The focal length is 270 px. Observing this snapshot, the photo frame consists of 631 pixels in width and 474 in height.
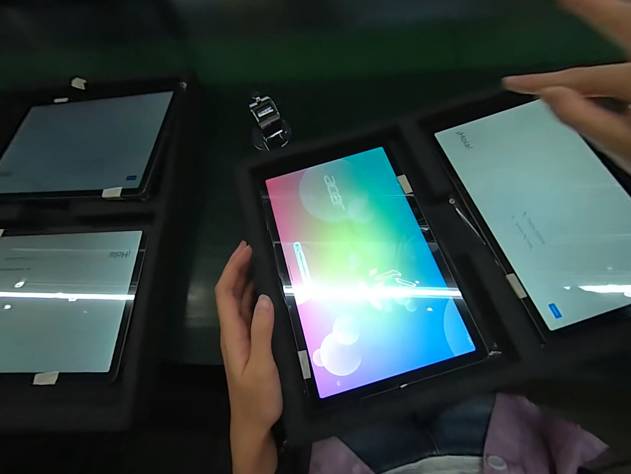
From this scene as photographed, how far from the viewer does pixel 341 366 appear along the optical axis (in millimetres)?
246

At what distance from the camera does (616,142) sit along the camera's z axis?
0.567ft

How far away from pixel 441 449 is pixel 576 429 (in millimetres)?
181

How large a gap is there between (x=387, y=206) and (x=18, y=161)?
0.477 metres

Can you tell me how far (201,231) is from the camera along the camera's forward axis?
35.4 centimetres

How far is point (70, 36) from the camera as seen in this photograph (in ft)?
3.208

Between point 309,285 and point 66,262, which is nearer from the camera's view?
point 309,285

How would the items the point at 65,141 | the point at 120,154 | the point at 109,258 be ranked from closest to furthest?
1. the point at 65,141
2. the point at 120,154
3. the point at 109,258

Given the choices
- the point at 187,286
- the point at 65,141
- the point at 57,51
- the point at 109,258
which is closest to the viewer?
the point at 187,286

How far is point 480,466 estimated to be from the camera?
32.3 cm

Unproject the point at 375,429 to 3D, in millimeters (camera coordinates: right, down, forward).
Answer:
(89, 284, 394)

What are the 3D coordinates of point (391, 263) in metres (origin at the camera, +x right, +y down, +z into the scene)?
(0.078, 0.027, 0.275)

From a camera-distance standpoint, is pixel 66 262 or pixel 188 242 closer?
pixel 188 242

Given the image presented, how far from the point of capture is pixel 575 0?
19.0cm

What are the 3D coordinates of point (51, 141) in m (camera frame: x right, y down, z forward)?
(-0.373, -0.135, 0.377)

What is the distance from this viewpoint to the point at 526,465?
327 mm

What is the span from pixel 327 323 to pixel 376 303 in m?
0.052

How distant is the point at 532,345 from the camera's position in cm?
23.8

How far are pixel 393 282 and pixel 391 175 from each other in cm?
12.5

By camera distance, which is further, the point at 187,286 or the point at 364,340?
the point at 187,286

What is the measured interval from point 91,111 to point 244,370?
1.514 feet

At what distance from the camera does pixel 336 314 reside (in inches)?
10.34

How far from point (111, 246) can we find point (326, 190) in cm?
48.2
